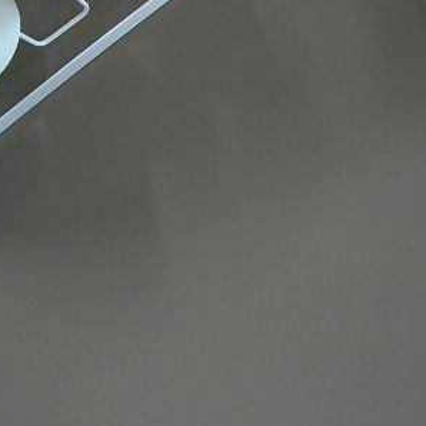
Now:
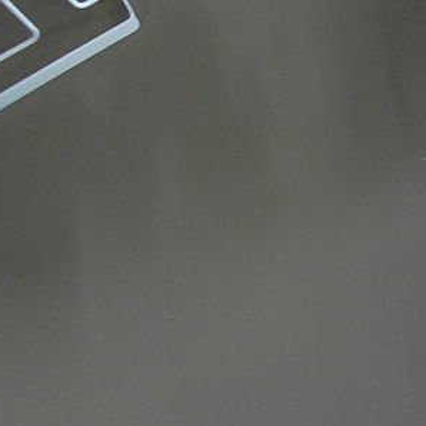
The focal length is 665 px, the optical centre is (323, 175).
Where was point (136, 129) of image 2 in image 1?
[189, 87]
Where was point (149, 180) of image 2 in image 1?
[207, 133]
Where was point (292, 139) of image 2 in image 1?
[333, 81]
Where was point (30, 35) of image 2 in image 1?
[81, 9]
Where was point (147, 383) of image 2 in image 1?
[229, 314]
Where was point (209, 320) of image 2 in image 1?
[277, 253]
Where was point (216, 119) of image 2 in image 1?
[261, 70]
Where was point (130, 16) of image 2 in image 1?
out of view
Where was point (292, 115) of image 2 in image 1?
[331, 58]
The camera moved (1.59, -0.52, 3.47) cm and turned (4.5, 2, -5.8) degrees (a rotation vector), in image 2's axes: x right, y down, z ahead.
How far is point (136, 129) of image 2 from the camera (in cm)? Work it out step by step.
In image 1: (189, 87)
Lens distortion: small
Without the rotation = (189, 87) rotated by (-4.5, -2, 5.8) degrees = (173, 125)
Shift in x = 173 − 136 = 37 px
Pixels from centre = 173 − 323 = -150 px
Depth = (focal length × move right − pixels from centre × move ahead) ÷ shift = (665 × 1.59 − (-150) × 3.47) ÷ 37 = (1057.35 − (-520.5)) ÷ 37 = 1577.85 ÷ 37 = 42.6 cm
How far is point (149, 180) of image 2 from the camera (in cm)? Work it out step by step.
In image 1: (207, 133)
Lens distortion: small
Without the rotation = (207, 133) rotated by (-4.5, -2, 5.8) degrees = (186, 172)
Shift in x = 186 − 149 = 37 px
Pixels from centre = 186 − 323 = -137 px
Depth = (focal length × move right − pixels from centre × move ahead) ÷ shift = (665 × 1.59 − (-137) × 3.47) ÷ 37 = (1057.35 − (-475.39)) ÷ 37 = 1532.74 ÷ 37 = 41.4 cm
